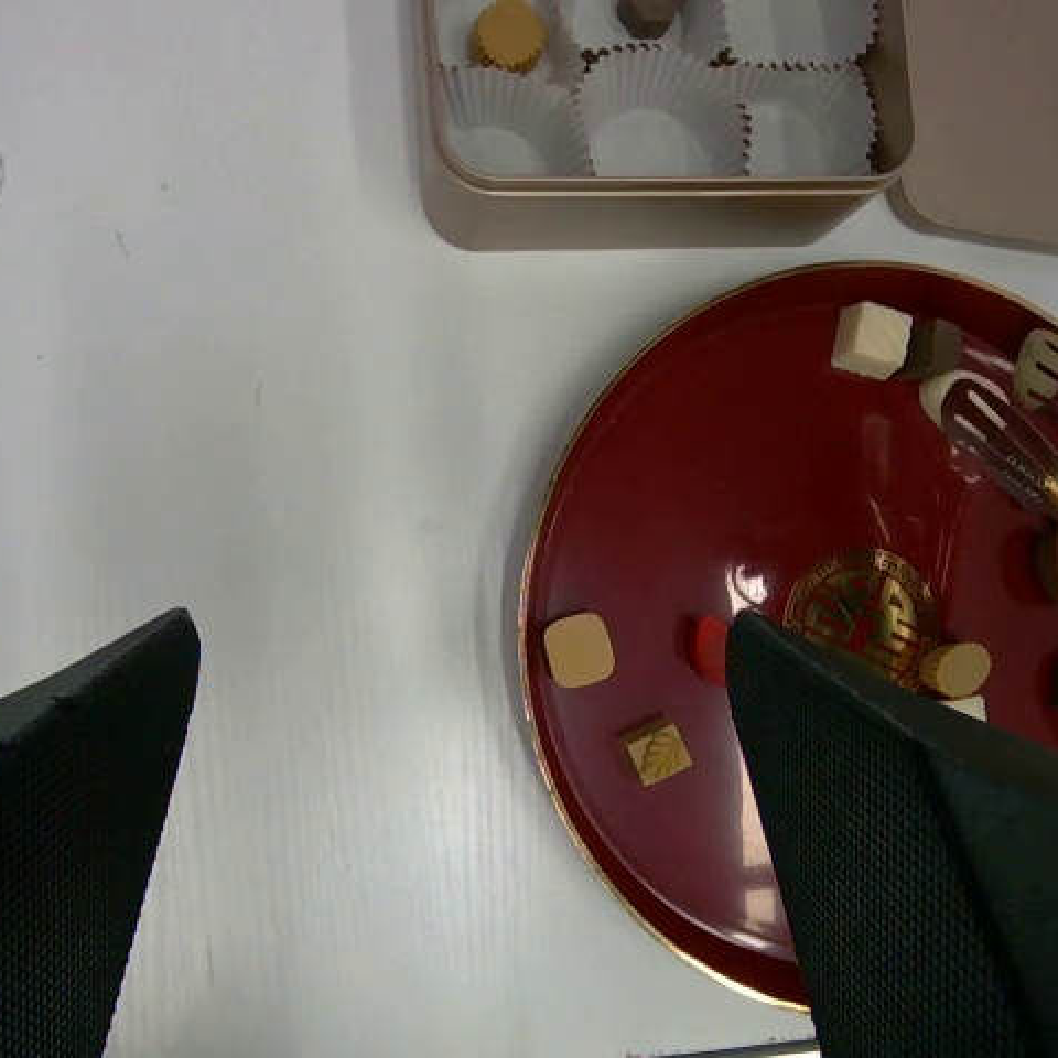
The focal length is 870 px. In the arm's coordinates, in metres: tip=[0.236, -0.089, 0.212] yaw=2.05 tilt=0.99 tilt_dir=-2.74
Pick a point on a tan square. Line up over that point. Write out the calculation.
Tan square: at (578, 640)
Spot straight below the gripper: (411, 633)
Offset right in the image ~ 0.064 m
Offset up in the image ~ -0.002 m
Image right, in the arm's axes = (cos(yaw), sin(yaw)) = (cos(2.05), sin(2.05)) = (-0.461, 0.887)
Image up, in the arm's axes = (-sin(yaw), cos(yaw)) = (-0.887, -0.461)
Move = offset right * image right + offset up * image up = 0.064 * (-0.461, 0.887) + (-0.002) * (-0.887, -0.461) = (-0.028, 0.058) m
Target = tip + move = (0.236, -0.089) + (-0.028, 0.058) = (0.208, -0.031) m
Distance to move = sqrt((-0.028)**2 + 0.058**2) = 0.064 m
Lined up to begin with (within 0.02 m)? 0.064 >= 0.02, so no
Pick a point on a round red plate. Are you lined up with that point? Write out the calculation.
Round red plate: at (730, 463)
Spot straight below the gripper: (411, 633)
Offset right in the image ~ 0.132 m
Offset up in the image ~ 0.070 m
Image right, in the arm's axes = (cos(yaw), sin(yaw)) = (cos(2.05), sin(2.05)) = (-0.461, 0.887)
Image up, in the arm's axes = (-sin(yaw), cos(yaw)) = (-0.887, -0.461)
Move = offset right * image right + offset up * image up = 0.132 * (-0.461, 0.887) + 0.070 * (-0.887, -0.461) = (-0.123, 0.085) m
Target = tip + move = (0.236, -0.089) + (-0.123, 0.085) = (0.113, -0.004) m
Distance to move = sqrt((-0.123)**2 + 0.085**2) = 0.150 m
Lined up (within 0.02 m)? 0.150 >= 0.02, so no
